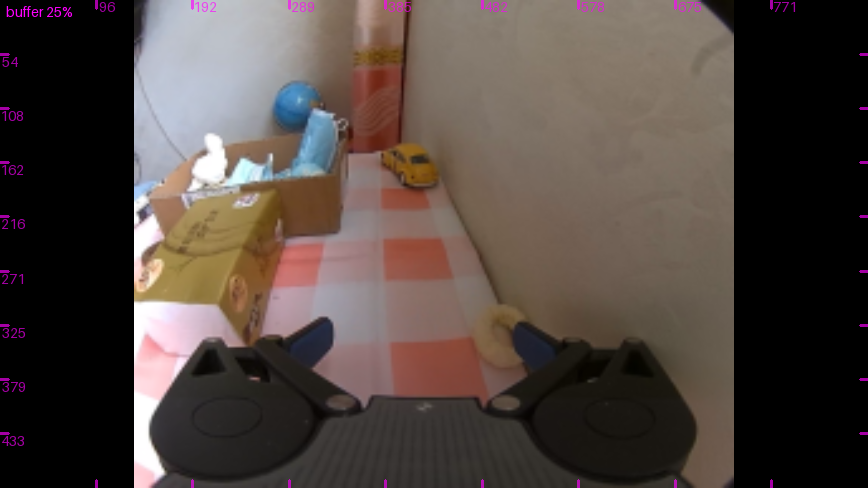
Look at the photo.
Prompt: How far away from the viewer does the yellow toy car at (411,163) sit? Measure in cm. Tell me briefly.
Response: 34.0 cm, roughly.

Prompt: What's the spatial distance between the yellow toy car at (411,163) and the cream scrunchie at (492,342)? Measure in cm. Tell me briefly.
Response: 25.1 cm

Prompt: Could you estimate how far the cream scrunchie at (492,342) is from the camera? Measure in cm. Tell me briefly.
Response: About 16.7 cm from the camera.

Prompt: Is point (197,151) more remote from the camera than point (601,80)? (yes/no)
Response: yes

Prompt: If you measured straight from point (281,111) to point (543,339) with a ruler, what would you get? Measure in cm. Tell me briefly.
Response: Looks like 110.0 cm.

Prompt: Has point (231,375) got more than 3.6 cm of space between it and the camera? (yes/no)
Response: yes

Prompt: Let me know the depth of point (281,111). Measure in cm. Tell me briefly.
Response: Estimated at 83.4 cm.

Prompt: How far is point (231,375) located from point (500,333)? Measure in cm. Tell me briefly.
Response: About 15.4 cm, straight-line.

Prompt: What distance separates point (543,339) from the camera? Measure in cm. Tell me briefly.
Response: Maybe 10.1 cm.

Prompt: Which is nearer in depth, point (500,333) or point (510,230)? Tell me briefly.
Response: Point (500,333), it seems.

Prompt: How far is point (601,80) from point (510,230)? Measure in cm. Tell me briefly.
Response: Looks like 12.7 cm.

